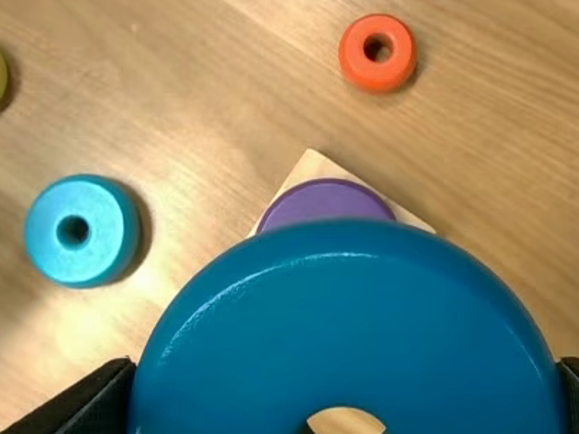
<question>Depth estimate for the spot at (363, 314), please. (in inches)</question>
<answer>Roughly 2.9 inches.</answer>
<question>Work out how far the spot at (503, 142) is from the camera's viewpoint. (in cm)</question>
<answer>Roughly 30.7 centimeters.</answer>
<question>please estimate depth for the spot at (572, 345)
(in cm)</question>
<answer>Roughly 30.1 centimeters.</answer>
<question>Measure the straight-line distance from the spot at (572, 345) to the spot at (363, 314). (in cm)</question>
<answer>Roughly 27.8 centimeters.</answer>
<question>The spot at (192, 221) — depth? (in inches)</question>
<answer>Roughly 12.9 inches.</answer>
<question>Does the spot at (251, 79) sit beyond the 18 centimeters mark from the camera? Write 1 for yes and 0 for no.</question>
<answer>1</answer>
